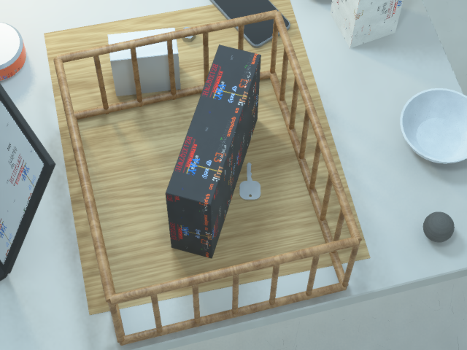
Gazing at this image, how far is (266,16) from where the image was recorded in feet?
4.202

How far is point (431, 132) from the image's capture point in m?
1.369

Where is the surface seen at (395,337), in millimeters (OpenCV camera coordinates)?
(319, 319, 1951)

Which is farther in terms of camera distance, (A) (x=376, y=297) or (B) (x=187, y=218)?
(A) (x=376, y=297)

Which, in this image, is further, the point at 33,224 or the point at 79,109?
the point at 79,109

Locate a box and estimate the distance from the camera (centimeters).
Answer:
(214, 152), 117.6 centimeters

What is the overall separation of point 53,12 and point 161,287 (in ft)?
1.796

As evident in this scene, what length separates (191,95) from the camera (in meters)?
1.399

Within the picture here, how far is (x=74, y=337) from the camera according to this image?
122.9 cm

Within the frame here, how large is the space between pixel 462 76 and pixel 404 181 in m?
0.980

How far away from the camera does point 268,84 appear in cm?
140.9

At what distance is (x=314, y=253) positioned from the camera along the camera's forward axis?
3.687 feet

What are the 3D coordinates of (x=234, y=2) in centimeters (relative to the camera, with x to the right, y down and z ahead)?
(0.2, -25.5, 146.7)

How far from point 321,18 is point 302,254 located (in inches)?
18.60

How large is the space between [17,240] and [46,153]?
144 mm

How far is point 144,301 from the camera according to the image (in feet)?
4.106

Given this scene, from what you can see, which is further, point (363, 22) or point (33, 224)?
point (363, 22)

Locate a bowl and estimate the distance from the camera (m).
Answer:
(436, 125), 1.375 m

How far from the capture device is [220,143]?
3.878 ft
